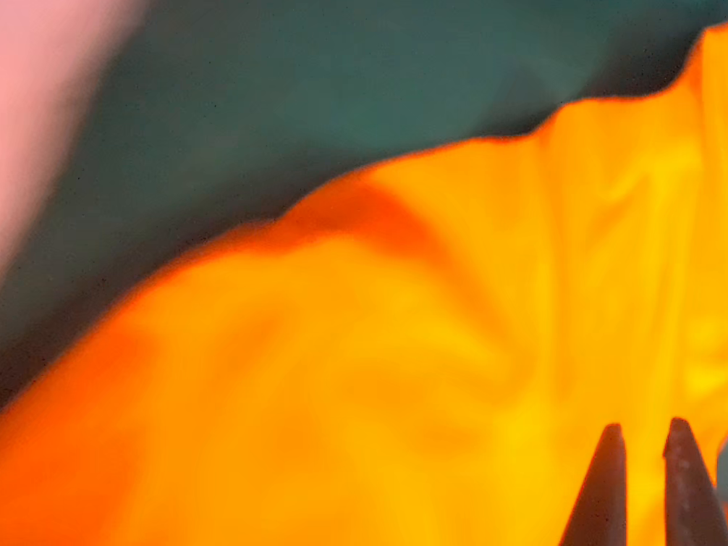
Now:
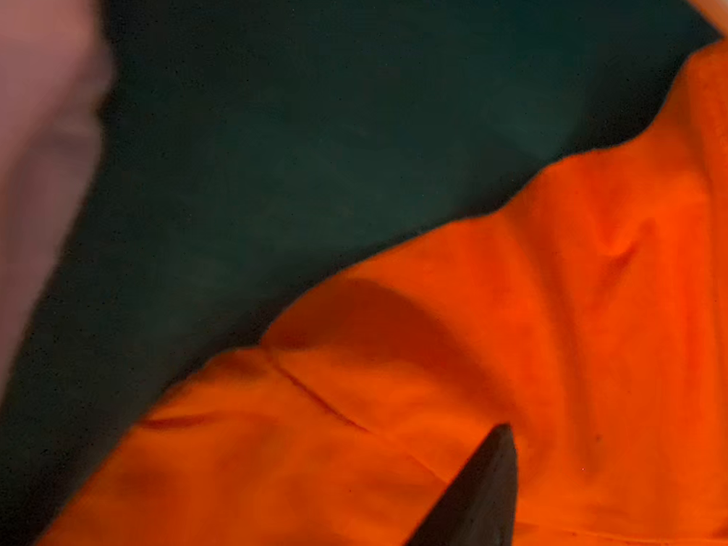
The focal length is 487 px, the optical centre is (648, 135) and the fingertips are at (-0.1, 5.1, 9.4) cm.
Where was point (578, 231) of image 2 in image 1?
[585, 172]
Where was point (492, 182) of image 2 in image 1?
[513, 108]
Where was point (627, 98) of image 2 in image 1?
[646, 57]
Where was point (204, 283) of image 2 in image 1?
[227, 153]
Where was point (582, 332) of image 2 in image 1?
[572, 267]
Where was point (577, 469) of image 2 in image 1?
[550, 392]
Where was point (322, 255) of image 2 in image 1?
[346, 146]
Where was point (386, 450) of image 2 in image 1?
[384, 348]
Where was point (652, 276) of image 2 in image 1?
[640, 226]
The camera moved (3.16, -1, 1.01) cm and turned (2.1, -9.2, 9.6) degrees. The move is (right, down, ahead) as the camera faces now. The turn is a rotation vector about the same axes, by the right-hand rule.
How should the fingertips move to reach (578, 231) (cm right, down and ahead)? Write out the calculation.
Same point in image 1: (585, 172)
Lens distortion: small
Corrected for the turn = (585, 172) rotated by (-2.1, 9.2, -9.6) degrees = (672, 193)
Disparity in x = 672 - 578 = 94 px
Pixels from centre = 672 - 648 = 24 px
Depth = (focal length × move right - pixels from centre × move ahead) / disparity = (487 × 3.16 - 24 × 1.01) / 94 = (1538.92 - 24.24) / 94 = 1514.68 / 94 = 16.1 cm
Right of the camera ≈ -2.3 cm
Down from the camera ≈ 3.0 cm
Offset = (right, down, depth) - fingertips = (-2.3, 3.0, 16.1) - (-0.1, 5.1, 9.4) = (-2.2, -2.1, 6.7) cm
Between the fingers? no
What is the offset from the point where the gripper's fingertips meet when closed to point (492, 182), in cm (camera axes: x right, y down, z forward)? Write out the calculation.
Same point in image 1: (513, 108)
Lens distortion: small
Corrected for the turn = (513, 108) rotated by (-2.1, 9.2, -9.6) degrees = (593, 142)
Disparity in x = 593 - 492 = 101 px
Pixels from centre = 593 - 648 = -55 px
Depth = (focal length × move right - pixels from centre × move ahead) / disparity = (487 × 3.16 - (-55) × 1.01) / 101 = (1538.92 - (-55.55)) / 101 = 1594.47 / 101 = 15.8 cm
Right of the camera = (x - centre x) × depth / focal length = (492 - 648) × 15.8 / 487 = -5.1 cm
Down from the camera = (y - centre y) × depth / focal length = (182 - 135) × 15.8 / 487 = 1.5 cm
Offset = (right, down, depth) - fingertips = (-5.1, 1.5, 15.8) - (-0.1, 5.1, 9.4) = (-5.0, -3.6, 6.4) cm
Between the fingers? no
